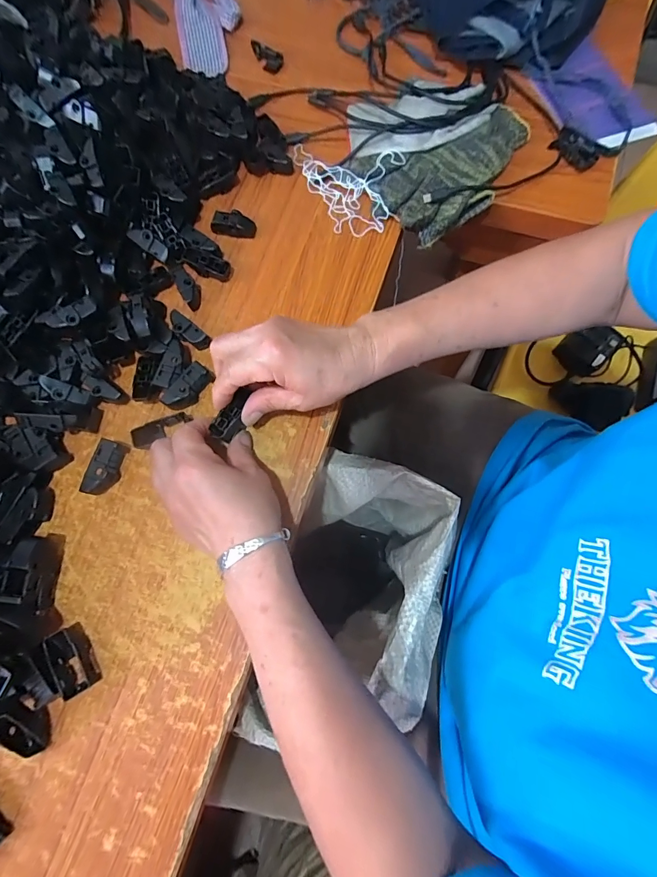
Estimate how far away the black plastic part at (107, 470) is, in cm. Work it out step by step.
Opposite edges: (118, 441), (93, 495)
True size ≈ 5.3 cm
Apparent size = √((118 − 93)² + (495 − 441)²) = 60 px
Focal length ≈ 390 px
Distance = focal length × true size / apparent size = 390 × 5.3 / 60 = 34.5 cm
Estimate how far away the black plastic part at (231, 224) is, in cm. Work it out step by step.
Opposite edges: (211, 220), (257, 228)
True size ≈ 4.9 cm
Apparent size = √((257 − 211)² + (228 − 220)²) = 47 px
Distance = focal length × true size / apparent size = 390 × 4.9 / 47 = 40.7 cm
